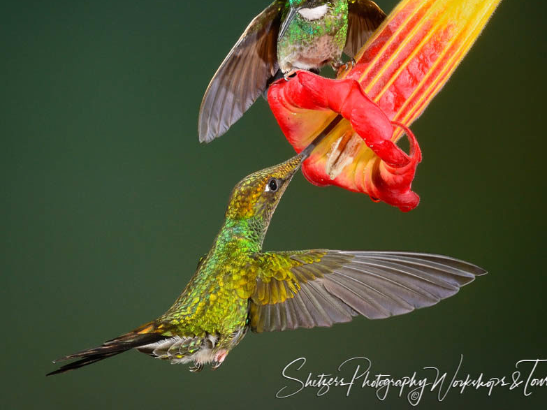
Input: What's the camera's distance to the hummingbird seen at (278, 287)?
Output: 31.7 centimeters
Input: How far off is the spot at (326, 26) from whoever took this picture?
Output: 31.3 centimeters
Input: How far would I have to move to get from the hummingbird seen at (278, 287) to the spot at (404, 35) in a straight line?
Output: 9.0 centimeters
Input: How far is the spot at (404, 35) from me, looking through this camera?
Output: 28.6 centimeters
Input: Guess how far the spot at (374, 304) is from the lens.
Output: 29.8 centimeters
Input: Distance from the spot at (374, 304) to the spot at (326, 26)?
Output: 8.8 centimeters
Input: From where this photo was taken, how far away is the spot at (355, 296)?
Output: 30.3 centimeters
